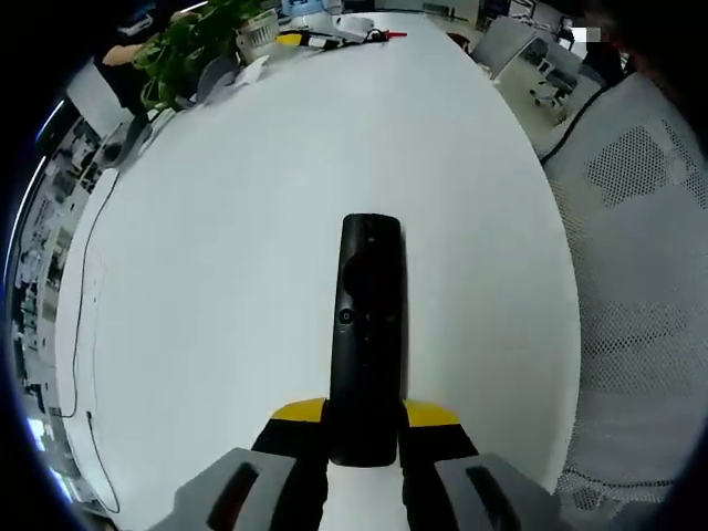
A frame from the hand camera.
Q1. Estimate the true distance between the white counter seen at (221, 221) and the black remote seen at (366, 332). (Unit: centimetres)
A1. 15.8 centimetres.

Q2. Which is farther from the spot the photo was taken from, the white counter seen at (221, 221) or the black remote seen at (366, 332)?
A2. The white counter.

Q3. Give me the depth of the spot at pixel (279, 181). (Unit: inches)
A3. 7.0 inches.

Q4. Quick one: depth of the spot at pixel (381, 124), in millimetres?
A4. 191 millimetres.

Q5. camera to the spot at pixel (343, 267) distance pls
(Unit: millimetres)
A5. 125 millimetres.

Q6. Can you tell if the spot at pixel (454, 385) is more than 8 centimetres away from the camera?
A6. Yes.

